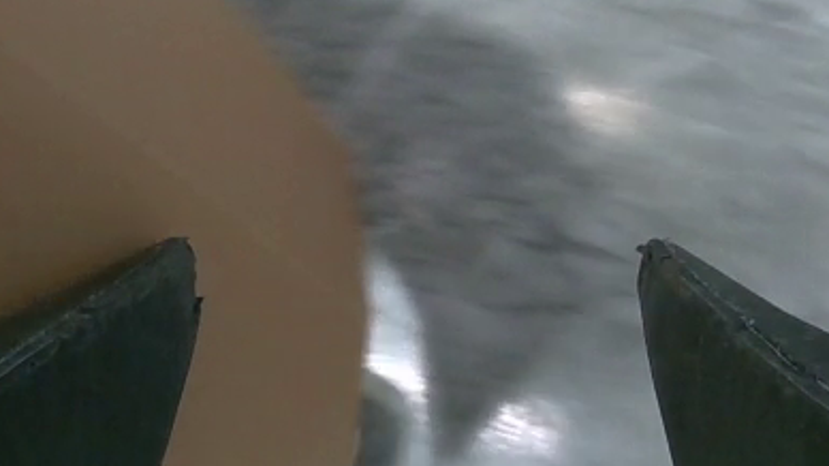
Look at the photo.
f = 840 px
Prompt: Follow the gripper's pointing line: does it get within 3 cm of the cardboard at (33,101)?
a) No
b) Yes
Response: a) No

